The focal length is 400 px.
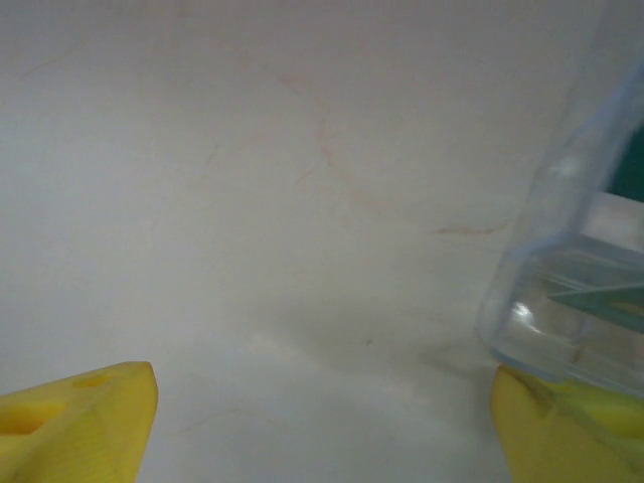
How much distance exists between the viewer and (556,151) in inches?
3.65

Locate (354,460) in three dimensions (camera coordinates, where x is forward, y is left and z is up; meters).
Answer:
(0.120, -0.011, -0.067)

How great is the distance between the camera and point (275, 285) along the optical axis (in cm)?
12.4

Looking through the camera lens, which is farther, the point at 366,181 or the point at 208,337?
the point at 208,337

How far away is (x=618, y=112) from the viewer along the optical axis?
0.088 metres

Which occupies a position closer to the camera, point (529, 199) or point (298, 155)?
point (529, 199)

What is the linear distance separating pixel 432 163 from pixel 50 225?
0.495 feet

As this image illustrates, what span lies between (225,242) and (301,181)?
33 millimetres

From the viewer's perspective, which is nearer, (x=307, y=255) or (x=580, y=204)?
(x=580, y=204)

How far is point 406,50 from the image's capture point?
103 millimetres

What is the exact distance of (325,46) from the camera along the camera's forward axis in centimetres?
11.1

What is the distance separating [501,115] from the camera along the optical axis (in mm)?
96

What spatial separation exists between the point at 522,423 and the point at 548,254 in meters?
0.040

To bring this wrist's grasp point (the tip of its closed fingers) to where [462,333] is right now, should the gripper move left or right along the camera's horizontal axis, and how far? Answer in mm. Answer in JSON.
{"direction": "right", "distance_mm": 36}

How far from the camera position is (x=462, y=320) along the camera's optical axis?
104mm

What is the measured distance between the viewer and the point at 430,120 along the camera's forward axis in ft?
0.336

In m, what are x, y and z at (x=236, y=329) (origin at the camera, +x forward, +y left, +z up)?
(0.131, 0.028, -0.029)

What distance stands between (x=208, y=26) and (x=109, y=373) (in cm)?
10.5

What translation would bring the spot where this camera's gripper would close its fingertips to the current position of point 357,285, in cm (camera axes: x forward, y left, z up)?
(2.0, -0.9, 2.1)

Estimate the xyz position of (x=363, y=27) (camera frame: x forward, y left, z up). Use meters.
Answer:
(0.107, -0.012, 0.058)

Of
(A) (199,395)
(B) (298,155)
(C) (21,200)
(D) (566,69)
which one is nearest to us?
(D) (566,69)

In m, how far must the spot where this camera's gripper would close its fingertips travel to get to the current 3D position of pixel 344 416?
0.033

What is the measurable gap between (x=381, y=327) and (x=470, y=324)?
24 mm

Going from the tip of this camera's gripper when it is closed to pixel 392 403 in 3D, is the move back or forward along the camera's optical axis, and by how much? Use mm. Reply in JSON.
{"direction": "forward", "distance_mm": 20}

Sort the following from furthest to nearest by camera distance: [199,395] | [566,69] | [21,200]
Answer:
1. [21,200]
2. [199,395]
3. [566,69]

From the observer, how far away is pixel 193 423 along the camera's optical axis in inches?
5.59

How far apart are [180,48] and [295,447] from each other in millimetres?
135
